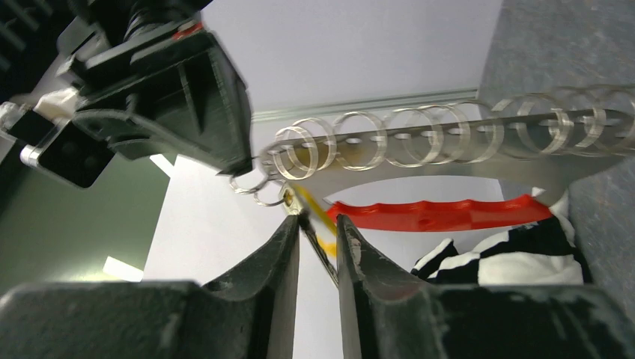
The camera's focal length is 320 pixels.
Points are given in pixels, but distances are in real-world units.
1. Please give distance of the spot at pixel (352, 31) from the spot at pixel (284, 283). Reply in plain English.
roughly 0.813 m
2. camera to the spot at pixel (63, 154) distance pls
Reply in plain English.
About 0.218 m from the camera.
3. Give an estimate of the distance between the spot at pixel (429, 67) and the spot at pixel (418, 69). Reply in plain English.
They're about 0.029 m apart.
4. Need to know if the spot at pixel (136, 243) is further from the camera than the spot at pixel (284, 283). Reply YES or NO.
YES
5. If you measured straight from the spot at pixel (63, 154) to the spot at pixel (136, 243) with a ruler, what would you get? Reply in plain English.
1.639 m
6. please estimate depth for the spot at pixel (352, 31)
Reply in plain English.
Maybe 0.789 m.
